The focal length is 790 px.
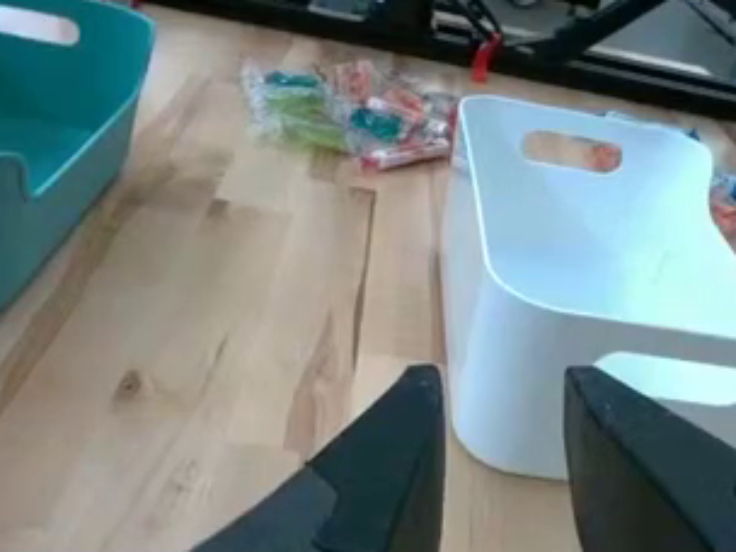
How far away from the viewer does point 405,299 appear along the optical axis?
0.382m

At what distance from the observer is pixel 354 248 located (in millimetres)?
414

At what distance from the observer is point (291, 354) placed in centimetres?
33.4

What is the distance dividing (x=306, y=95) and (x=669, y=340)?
37.2 centimetres

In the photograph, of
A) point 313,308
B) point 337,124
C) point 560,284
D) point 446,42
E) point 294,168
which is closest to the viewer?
point 313,308

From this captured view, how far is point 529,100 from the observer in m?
0.671

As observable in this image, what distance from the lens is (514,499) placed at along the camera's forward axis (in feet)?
0.939

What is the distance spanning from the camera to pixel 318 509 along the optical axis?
0.218ft

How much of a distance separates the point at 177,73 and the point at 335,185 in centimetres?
18.1

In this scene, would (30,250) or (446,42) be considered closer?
(30,250)

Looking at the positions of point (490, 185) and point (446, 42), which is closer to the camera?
point (490, 185)

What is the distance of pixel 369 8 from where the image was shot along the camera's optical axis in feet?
2.336

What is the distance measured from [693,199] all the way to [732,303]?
0.254 ft

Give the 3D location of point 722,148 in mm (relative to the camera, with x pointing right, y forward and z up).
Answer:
(308, 654, 110)

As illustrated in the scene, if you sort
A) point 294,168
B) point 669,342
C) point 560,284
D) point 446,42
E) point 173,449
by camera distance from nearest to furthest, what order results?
point 669,342 → point 173,449 → point 560,284 → point 294,168 → point 446,42

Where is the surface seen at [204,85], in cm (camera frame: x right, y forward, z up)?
(-11.4, 56.4, 13.5)

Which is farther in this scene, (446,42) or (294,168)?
(446,42)

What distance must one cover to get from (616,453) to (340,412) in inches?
9.24

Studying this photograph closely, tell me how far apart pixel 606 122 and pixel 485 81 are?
0.297 metres

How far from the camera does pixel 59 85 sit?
0.446 meters

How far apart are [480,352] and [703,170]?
0.651 ft

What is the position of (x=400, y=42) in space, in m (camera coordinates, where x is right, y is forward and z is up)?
(0.031, 0.712, 0.213)

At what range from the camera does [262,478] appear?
27.7cm
